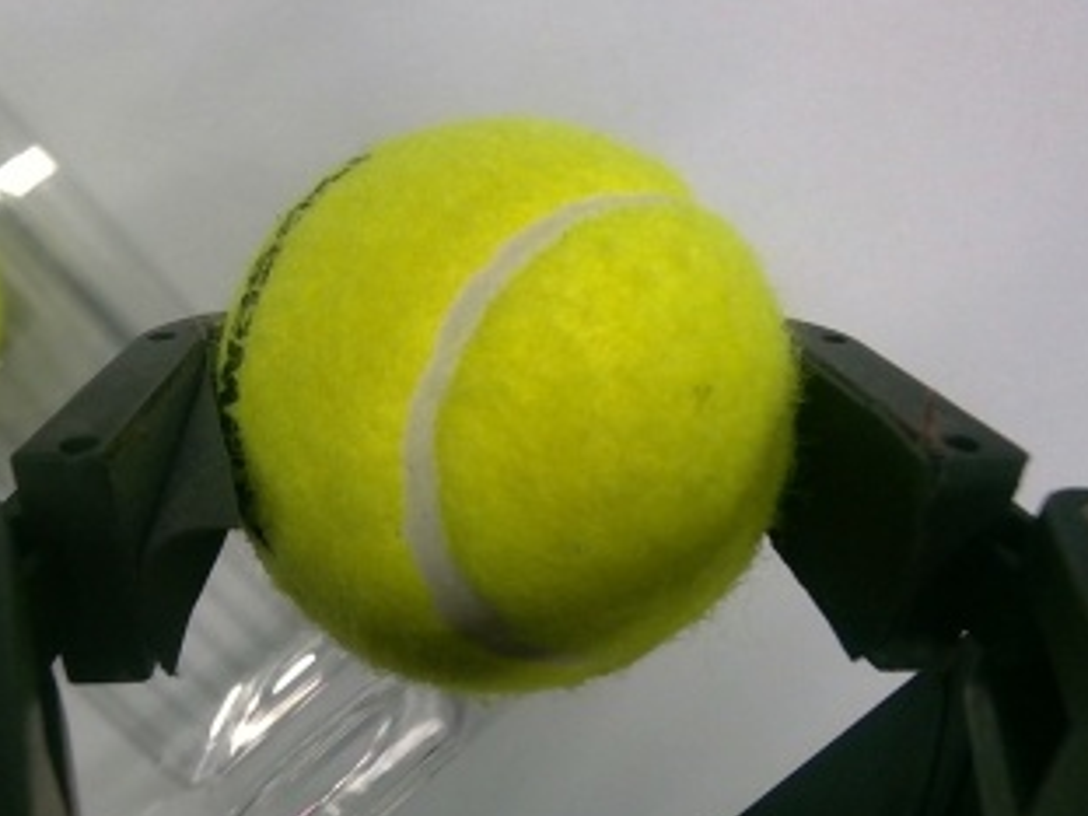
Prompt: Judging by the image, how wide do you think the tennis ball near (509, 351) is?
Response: 68 mm

